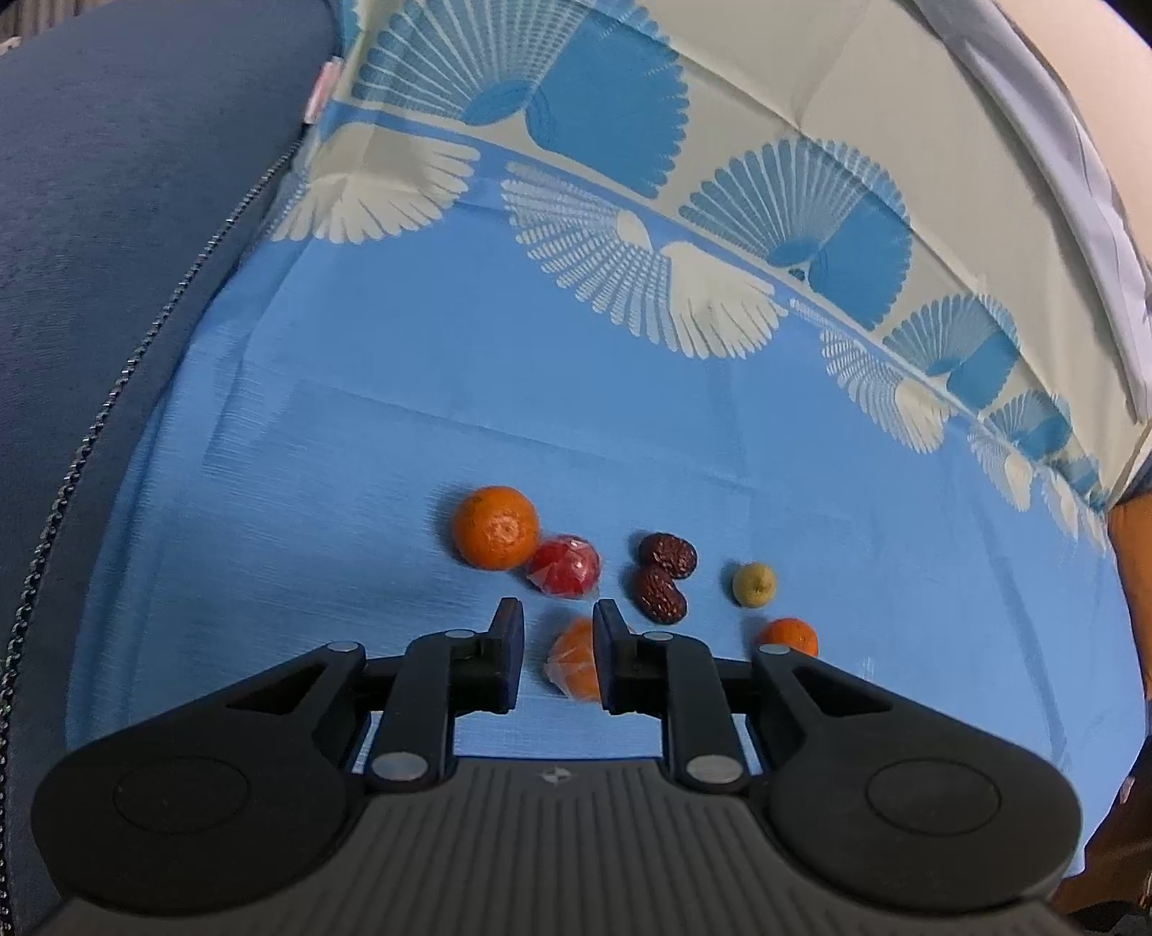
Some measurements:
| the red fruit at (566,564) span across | 3.2 centimetres |
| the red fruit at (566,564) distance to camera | 23.4 centimetres |
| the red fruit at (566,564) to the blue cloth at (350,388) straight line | 14.1 centimetres |
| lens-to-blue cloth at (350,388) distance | 25.9 centimetres |
